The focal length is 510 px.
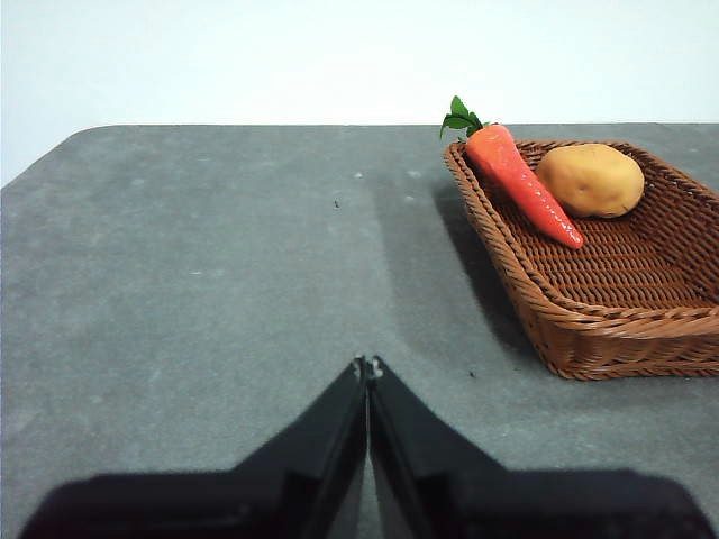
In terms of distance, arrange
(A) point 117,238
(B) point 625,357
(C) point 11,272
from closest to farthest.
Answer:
(B) point 625,357
(C) point 11,272
(A) point 117,238

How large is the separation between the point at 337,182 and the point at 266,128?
0.219m

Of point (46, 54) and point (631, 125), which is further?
point (631, 125)

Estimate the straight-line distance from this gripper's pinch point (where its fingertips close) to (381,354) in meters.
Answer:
0.189

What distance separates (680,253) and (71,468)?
1.390ft

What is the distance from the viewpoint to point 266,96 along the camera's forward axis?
709mm

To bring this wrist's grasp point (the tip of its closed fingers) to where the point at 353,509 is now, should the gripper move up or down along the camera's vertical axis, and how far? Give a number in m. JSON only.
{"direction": "down", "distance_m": 0.024}

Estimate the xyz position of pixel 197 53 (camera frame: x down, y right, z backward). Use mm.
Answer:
(-286, -225, -674)

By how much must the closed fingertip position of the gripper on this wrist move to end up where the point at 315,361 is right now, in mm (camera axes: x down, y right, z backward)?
(29, -32, -180)

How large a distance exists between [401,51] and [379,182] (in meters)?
0.253

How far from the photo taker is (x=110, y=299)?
358 millimetres

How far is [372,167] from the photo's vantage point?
1.943 ft

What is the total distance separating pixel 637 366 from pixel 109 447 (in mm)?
288

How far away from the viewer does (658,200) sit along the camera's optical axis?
434 mm

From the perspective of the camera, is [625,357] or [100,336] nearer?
[625,357]

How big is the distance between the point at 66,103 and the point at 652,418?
0.753 m

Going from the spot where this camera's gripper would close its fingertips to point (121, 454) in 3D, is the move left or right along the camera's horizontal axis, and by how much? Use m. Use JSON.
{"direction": "left", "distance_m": 0.121}

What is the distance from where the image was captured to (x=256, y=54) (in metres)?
0.682

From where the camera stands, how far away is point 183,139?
0.662 metres

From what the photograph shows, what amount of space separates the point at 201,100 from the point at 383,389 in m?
0.687

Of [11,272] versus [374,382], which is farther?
[11,272]

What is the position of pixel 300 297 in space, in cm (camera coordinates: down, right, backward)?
(1.9, -4.9, -36.9)

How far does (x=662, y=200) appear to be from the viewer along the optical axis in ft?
1.410

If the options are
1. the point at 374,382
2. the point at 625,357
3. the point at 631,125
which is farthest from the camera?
the point at 631,125

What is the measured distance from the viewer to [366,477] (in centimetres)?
24.7

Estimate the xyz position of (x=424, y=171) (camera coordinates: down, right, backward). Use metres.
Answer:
(-0.114, 0.064, -0.586)

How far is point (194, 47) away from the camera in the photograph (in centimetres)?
67.1
